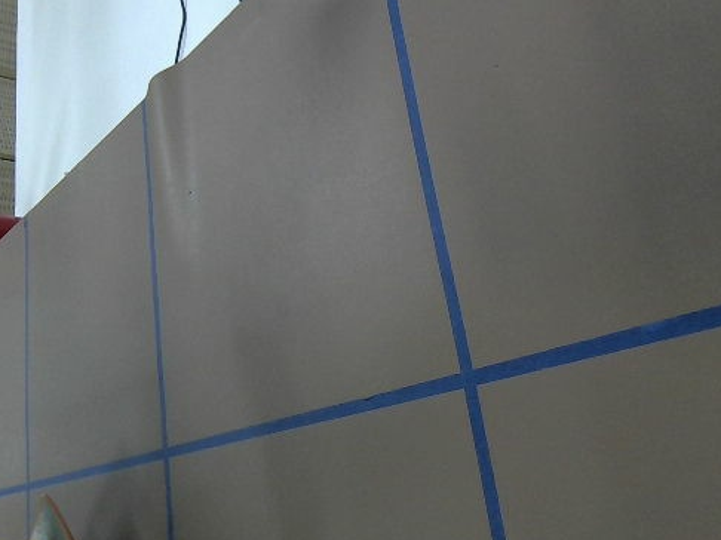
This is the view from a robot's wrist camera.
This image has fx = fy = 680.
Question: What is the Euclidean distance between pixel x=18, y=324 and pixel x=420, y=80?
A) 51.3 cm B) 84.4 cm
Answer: B)

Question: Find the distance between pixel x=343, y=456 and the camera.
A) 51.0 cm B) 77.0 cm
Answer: A)

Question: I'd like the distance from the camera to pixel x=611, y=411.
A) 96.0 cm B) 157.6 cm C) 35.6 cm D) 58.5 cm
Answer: C)

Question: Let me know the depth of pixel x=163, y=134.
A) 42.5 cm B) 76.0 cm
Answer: B)

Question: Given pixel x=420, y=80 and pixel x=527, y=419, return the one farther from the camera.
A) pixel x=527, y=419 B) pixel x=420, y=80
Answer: B)

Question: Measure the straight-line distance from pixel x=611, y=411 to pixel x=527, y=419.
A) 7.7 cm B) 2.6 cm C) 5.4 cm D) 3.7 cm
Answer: C)

